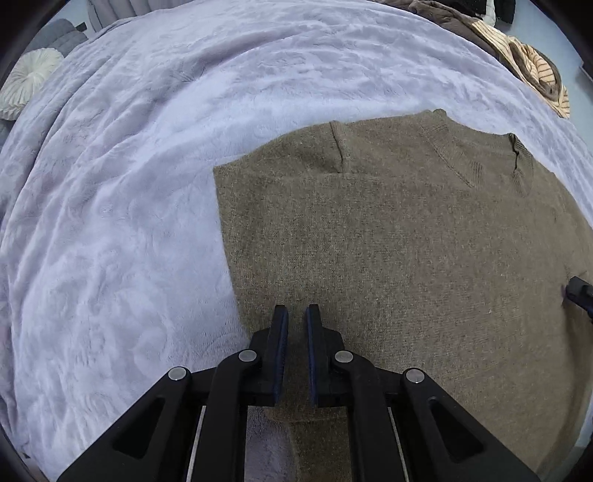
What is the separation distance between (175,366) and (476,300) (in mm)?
198

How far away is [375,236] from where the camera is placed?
0.427ft

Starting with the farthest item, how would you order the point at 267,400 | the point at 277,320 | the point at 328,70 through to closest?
1. the point at 328,70
2. the point at 277,320
3. the point at 267,400

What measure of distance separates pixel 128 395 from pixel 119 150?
226 mm

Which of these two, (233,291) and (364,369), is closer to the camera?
(364,369)

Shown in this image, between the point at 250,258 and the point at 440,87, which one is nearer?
the point at 250,258

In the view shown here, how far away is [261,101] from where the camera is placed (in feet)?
0.556

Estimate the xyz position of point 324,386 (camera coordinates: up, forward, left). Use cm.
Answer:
(-4.4, 6.6, -0.9)

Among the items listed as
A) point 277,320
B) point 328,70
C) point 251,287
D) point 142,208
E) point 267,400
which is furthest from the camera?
point 328,70

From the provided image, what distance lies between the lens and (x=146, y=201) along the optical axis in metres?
0.145

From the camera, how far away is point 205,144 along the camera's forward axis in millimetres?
153

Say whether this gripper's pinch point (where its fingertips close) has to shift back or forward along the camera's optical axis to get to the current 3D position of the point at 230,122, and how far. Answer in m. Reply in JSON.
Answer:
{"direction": "forward", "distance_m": 0.031}

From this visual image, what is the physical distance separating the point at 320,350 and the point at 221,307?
0.228ft

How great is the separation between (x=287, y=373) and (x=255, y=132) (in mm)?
164

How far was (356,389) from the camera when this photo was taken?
0.059 meters

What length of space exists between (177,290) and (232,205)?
63mm

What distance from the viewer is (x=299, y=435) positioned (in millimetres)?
99

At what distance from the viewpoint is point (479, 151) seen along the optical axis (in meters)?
0.155

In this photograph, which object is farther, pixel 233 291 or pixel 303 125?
pixel 303 125

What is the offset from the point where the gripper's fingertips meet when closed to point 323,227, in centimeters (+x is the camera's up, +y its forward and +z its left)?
(5.0, 0.2, -1.5)

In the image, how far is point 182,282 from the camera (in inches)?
5.15

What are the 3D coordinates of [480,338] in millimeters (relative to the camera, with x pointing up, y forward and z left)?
(-56, 107, -119)

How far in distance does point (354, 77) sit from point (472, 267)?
7.97 inches

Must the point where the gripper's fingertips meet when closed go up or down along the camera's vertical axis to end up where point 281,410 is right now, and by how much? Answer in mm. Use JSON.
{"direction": "down", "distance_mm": 51}

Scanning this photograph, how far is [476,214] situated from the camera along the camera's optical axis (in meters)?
0.134

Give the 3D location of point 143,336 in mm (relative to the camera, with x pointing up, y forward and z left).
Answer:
(-55, 120, 102)

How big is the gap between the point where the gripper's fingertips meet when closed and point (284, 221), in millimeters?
54
